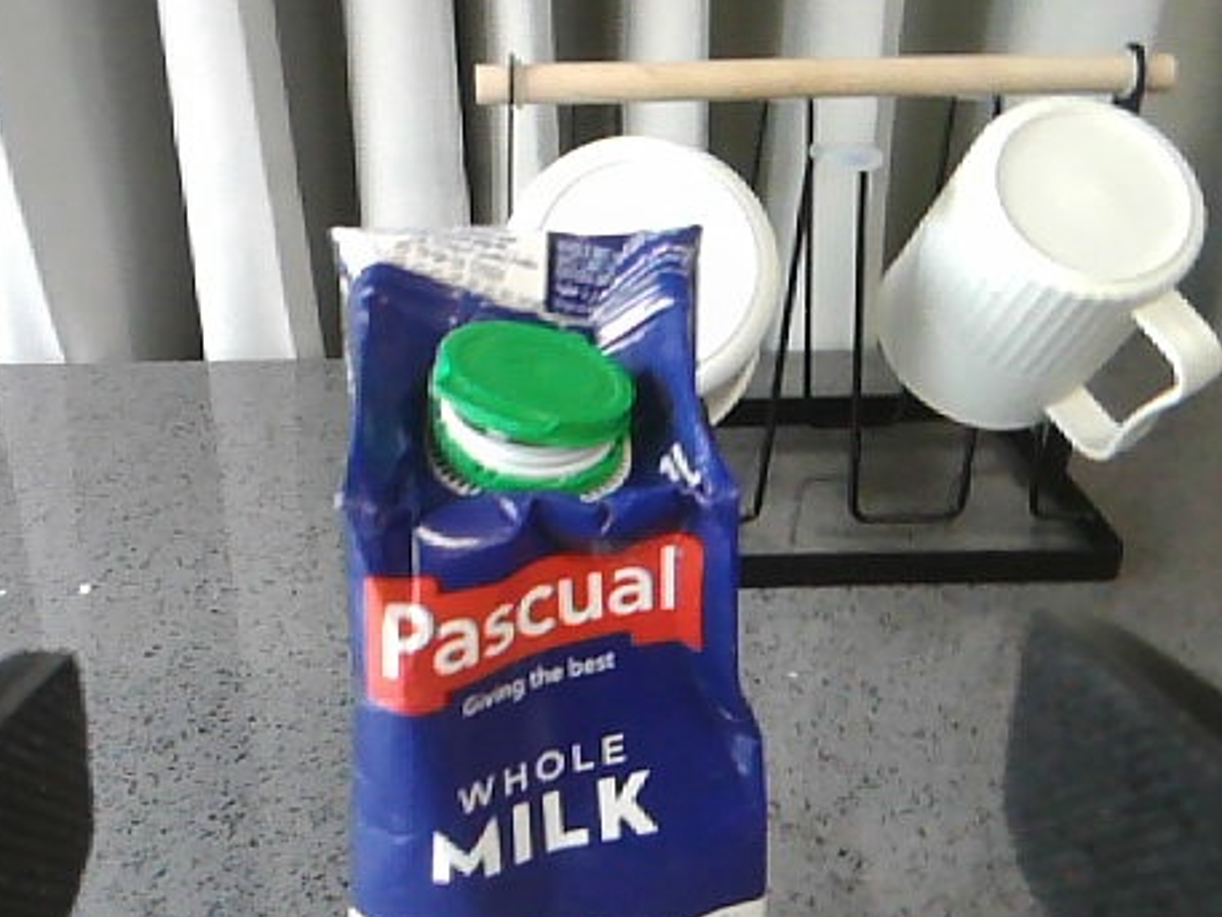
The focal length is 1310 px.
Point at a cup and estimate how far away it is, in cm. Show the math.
Location: (1057, 241)
Opposite edges: (984, 425), (1171, 145)
Apparent span = √((1171 - 984)² + (425 - 145)²) = 337 px
Real span ≈ 11.3 cm
Depth = focal length · real span / apparent span = 1310 · 11.3 / 337 = 43.9 cm
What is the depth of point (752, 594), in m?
0.472
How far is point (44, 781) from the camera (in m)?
0.088
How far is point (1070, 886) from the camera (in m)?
0.089
